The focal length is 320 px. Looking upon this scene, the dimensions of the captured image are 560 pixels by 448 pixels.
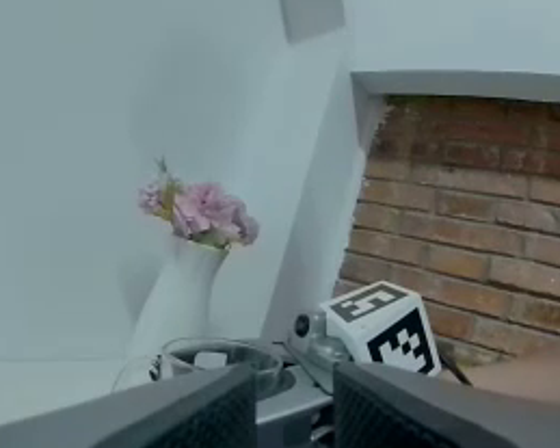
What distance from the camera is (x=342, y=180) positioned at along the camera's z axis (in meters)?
0.696

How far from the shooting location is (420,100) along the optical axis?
0.707 m

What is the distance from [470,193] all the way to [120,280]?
2.199 ft

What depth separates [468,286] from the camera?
56.8cm

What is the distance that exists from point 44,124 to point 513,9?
81.4 centimetres

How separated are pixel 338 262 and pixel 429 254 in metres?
0.200

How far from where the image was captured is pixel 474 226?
58.5cm

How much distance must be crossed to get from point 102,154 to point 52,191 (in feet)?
0.287

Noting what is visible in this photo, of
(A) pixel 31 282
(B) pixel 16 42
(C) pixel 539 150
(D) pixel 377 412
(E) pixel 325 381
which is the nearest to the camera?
(D) pixel 377 412

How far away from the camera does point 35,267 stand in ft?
1.261

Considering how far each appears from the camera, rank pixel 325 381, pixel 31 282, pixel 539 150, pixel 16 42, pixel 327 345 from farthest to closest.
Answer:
pixel 539 150, pixel 31 282, pixel 16 42, pixel 327 345, pixel 325 381

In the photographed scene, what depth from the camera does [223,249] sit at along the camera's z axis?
387 millimetres

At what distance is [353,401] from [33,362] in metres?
0.494

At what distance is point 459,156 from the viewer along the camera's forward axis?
0.632 metres

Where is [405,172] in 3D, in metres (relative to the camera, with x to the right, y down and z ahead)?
(0.280, -0.116, 0.691)

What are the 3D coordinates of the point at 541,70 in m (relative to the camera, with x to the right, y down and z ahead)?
(0.447, -0.264, 0.430)

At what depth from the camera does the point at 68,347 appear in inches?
16.93

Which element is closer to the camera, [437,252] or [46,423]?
[46,423]

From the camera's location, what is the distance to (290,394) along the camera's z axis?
0.184 metres

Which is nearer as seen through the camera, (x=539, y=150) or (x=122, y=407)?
(x=122, y=407)

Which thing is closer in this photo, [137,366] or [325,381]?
[325,381]

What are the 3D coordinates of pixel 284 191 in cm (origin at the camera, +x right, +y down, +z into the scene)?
(0.8, -6.0, 60.1)

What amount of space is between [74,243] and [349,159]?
0.553 m
